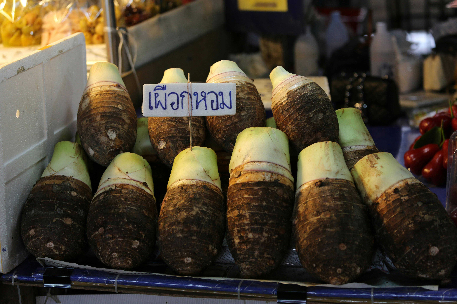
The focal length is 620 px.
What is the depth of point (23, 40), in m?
1.889
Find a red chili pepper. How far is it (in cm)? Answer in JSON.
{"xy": [435, 170], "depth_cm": 141.9}
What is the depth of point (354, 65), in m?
2.467
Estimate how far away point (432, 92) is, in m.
2.318
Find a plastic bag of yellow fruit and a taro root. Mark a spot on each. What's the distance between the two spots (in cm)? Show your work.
Plastic bag of yellow fruit: at (92, 24), depth ≈ 191.5 cm
Taro root: at (259, 200), depth ≈ 103.4 cm
Gap across the image ≈ 67.0 cm
Depth gap = 191.5 - 103.4 = 88.1 cm
Distance = sqrt(gap across the image^2 + depth gap^2) = sqrt(67.0^2 + 88.1^2) = 110.7 cm
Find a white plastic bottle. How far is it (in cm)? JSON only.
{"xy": [382, 53], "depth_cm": 234.3}
